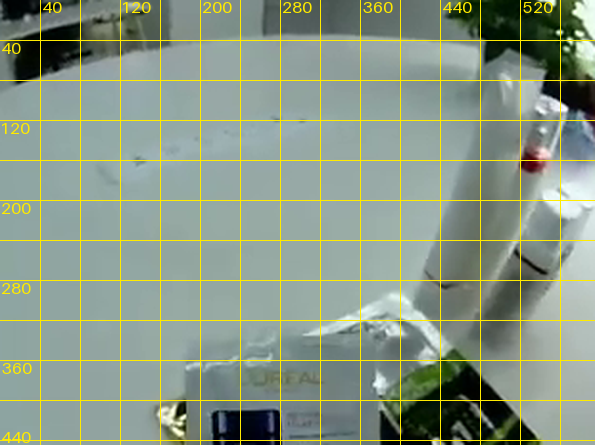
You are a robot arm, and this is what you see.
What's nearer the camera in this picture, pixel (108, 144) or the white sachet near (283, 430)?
white sachet near (283, 430)
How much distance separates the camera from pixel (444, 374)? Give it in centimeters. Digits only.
24.1
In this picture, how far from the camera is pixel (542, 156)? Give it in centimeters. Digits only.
24.3
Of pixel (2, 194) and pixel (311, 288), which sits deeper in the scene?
pixel (2, 194)
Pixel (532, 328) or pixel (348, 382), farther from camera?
pixel (532, 328)
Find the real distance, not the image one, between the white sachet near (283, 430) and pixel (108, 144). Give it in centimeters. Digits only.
45.3
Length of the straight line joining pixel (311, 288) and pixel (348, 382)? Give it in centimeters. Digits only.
18.1
